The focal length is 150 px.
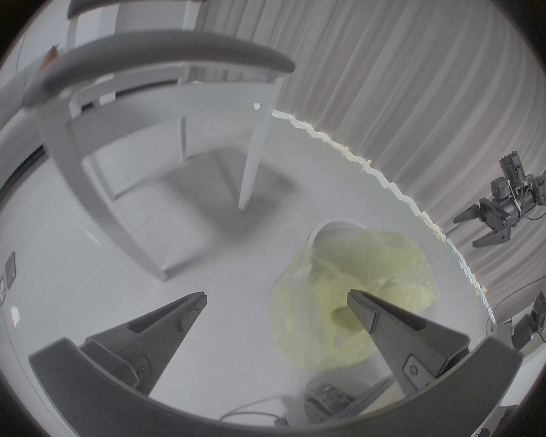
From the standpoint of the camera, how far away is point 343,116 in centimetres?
102.5

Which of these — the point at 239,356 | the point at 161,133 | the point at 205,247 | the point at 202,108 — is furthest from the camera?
the point at 161,133

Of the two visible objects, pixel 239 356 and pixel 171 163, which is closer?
pixel 239 356

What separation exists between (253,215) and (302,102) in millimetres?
1191

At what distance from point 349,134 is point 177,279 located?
1424 millimetres

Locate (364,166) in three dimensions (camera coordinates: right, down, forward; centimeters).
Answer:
(78.3, -44.1, 115.9)

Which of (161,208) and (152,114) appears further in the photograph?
(161,208)

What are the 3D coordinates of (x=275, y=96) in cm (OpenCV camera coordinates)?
(0.5, -24.7, 26.3)

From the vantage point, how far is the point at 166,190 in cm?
49.2

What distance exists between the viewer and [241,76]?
47.33 inches

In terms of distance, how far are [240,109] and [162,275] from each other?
4.493 ft

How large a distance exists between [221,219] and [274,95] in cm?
38.4

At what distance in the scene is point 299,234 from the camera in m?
0.550

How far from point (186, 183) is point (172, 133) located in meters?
0.445

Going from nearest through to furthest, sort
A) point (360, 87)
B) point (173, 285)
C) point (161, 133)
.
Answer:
1. point (173, 285)
2. point (161, 133)
3. point (360, 87)

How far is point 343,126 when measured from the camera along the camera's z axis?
3.488ft

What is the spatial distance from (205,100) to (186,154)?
1.748 ft

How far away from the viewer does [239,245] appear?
0.462 metres

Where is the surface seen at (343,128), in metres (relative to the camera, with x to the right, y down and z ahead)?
(0.568, -0.729, 1.074)

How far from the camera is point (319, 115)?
1114 mm

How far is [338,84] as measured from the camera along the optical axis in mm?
870

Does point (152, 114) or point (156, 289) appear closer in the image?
point (152, 114)

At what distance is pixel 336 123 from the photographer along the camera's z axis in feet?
3.582
